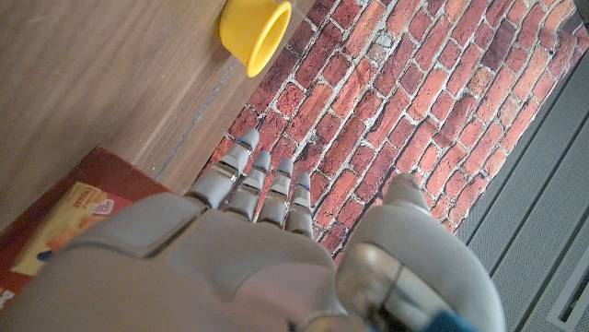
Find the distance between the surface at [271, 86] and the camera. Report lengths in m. 0.582 m
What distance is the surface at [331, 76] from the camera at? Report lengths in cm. 60.9 cm
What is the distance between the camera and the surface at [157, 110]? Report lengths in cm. 21.1 cm
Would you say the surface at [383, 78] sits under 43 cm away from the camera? no
